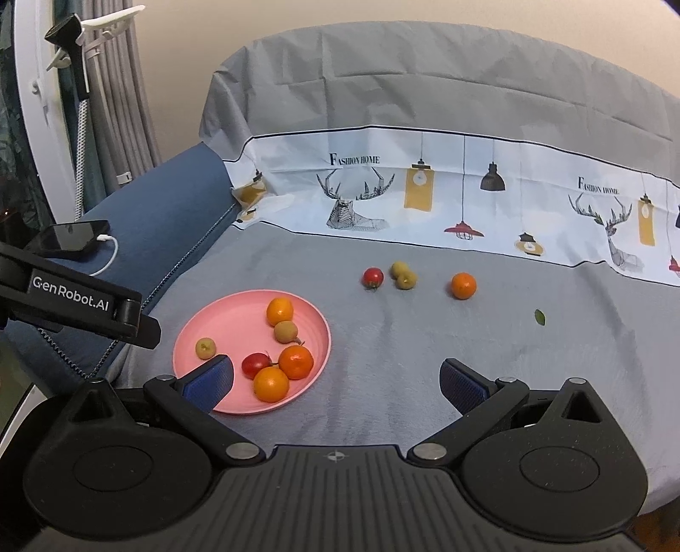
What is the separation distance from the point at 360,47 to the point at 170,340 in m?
0.675

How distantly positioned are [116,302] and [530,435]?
144mm

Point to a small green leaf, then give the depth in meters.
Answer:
(540, 316), 0.396 meters

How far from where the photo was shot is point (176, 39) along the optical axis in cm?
69.3

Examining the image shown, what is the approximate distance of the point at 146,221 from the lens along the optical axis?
424 millimetres

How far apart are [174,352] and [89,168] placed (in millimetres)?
734

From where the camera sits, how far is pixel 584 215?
0.542 metres

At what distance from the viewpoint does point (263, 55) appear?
59.0 centimetres

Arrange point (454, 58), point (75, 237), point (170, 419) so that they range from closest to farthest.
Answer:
point (170, 419), point (75, 237), point (454, 58)

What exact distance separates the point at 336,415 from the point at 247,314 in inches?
7.72

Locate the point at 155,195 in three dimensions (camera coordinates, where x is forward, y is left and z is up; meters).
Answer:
(0.467, 0.310, 0.152)

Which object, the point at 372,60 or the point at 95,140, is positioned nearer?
the point at 372,60

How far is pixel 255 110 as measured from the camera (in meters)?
0.633

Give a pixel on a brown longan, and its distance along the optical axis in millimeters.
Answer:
(285, 331), 385 millimeters

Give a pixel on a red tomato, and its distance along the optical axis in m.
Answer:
(255, 364), 0.338 m

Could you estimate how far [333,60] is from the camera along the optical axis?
571 millimetres

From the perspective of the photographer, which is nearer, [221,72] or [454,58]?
[454,58]

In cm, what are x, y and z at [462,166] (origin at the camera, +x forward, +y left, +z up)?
(62.1, -27.3, 25.9)

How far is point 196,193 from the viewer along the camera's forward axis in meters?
0.536

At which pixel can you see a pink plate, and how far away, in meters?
(191,331), 0.387 meters

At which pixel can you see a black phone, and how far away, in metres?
(70,240), 0.314 metres

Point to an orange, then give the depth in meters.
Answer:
(463, 285), 0.430 meters

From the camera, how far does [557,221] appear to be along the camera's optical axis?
1.844ft
